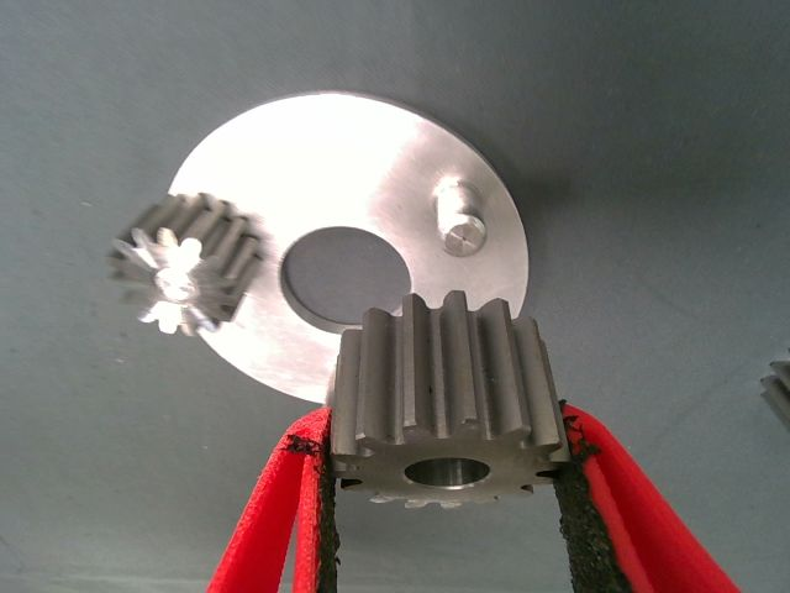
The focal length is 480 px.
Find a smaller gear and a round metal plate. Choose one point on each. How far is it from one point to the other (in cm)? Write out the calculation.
Smaller gear: pixel (190, 277), depth: about 14.7 cm
Round metal plate: pixel (309, 163), depth: about 15.3 cm
Difference across the image: about 5.1 cm
Depth difference = 15.3 - 14.7 = 0.6 cm
Straight-line distance = sqrt(difference across the image^2 + depth difference^2) = sqrt(5.1^2 + 0.6^2) = 5.1 cm
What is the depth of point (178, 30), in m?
0.138
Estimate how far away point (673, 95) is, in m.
0.144
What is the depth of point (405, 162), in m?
0.153
